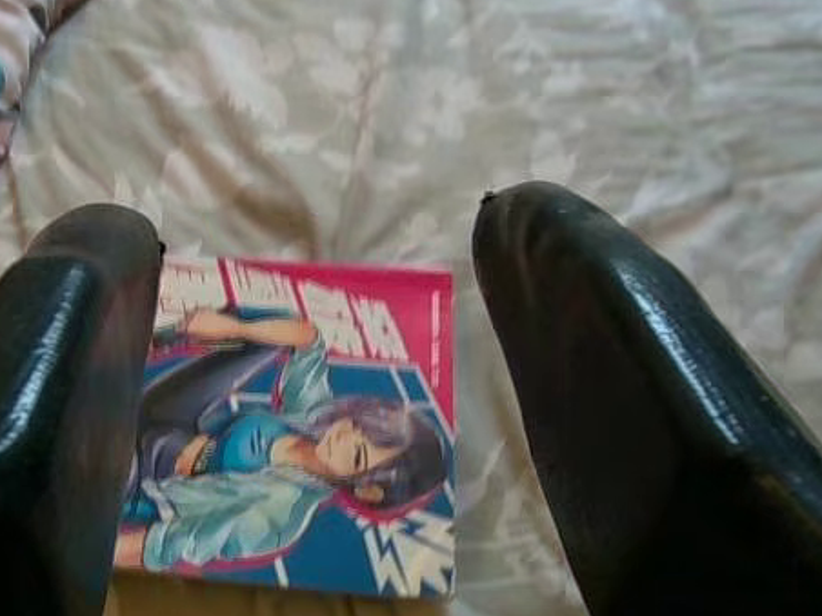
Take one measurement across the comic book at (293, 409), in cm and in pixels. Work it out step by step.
Physical span ≈ 14.7 cm
Edges: (283, 587), (302, 264)
Span in pixels = √((302 - 283)² + (587 - 264)²) = 324 px
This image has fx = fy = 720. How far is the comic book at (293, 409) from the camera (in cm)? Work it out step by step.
Distance from the camera = focal length · physical span / span in pixels = 720 · 14.7 / 324 = 32.7 cm
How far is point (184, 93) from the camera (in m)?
0.429
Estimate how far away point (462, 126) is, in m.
0.416
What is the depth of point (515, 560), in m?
0.289
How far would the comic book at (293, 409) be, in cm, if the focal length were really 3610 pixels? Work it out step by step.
Distance from the camera = focal length · physical span / span in pixels = 3610 · 14.7 / 324 = 163.8 cm
